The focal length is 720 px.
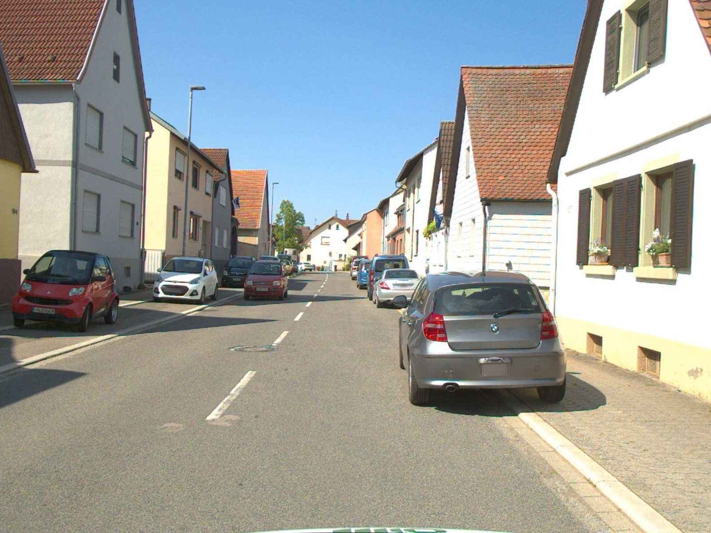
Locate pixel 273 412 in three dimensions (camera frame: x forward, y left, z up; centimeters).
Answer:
(757, 87, -147)

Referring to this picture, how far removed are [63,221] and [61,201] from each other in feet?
1.99

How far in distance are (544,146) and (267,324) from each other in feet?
33.8

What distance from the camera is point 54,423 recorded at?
679 centimetres

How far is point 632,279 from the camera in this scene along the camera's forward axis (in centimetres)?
1078

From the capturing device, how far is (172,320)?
18.7 m

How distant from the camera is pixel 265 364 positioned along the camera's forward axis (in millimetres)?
10824

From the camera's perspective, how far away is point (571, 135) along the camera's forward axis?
1365cm

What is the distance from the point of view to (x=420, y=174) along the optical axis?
1610 inches

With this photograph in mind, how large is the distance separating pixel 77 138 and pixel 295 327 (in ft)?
34.9

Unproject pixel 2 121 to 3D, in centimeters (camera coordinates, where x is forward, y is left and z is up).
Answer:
(1783, 880, 343)

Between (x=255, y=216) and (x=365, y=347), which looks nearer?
(x=365, y=347)

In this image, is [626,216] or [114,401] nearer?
[114,401]

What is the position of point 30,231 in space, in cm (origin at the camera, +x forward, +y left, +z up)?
(2274, 1033, 106)

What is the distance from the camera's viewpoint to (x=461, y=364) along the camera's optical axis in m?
7.40

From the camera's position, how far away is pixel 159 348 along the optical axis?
12787mm

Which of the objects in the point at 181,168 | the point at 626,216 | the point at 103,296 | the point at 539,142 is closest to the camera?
the point at 626,216

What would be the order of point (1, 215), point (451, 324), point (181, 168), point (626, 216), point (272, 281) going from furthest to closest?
1. point (181, 168)
2. point (272, 281)
3. point (1, 215)
4. point (626, 216)
5. point (451, 324)

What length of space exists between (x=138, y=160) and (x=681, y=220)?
81.3 ft

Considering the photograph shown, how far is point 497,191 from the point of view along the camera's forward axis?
2096 centimetres

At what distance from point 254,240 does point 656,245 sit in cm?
6904

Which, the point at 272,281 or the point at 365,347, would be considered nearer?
the point at 365,347

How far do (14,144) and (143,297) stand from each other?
8.20 metres
